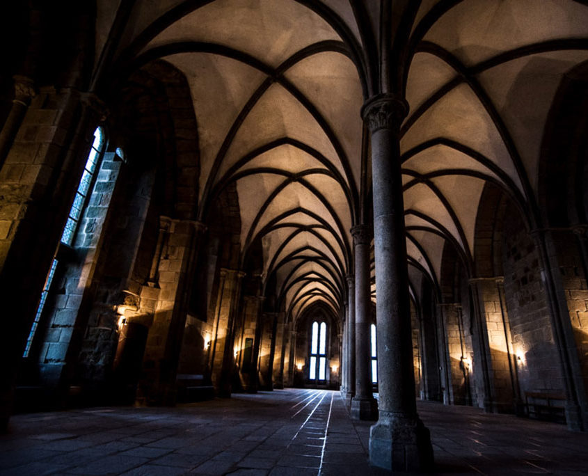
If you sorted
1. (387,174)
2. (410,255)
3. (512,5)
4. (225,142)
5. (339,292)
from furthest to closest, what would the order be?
(339,292), (410,255), (225,142), (512,5), (387,174)

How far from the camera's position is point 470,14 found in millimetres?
7812

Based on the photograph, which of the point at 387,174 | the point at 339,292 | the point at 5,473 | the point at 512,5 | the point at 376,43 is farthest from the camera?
the point at 339,292

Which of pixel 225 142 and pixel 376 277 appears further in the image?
pixel 225 142

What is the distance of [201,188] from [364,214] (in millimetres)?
5428

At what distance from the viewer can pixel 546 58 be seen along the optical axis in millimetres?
8500

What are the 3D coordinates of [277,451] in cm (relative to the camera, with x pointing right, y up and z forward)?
(-19, -249, 398)

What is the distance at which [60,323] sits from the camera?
783 centimetres

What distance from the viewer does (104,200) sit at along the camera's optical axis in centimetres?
934

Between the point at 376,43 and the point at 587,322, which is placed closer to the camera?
the point at 376,43

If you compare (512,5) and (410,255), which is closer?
(512,5)

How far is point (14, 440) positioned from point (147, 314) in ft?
20.8

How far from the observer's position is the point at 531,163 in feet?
34.1

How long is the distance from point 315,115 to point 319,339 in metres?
32.5

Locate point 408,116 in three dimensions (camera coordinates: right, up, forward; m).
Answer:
(3.33, 3.52, 9.94)

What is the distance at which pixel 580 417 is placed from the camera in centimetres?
830

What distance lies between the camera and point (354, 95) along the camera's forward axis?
32.3 feet

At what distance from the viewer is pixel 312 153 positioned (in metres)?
12.4

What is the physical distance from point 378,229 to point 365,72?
335 cm

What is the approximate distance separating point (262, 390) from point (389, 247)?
20.5 metres

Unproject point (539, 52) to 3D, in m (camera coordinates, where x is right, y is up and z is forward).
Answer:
(5.85, 4.42, 8.16)

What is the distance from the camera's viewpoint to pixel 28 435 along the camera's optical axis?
410 centimetres

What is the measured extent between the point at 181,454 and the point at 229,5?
888cm
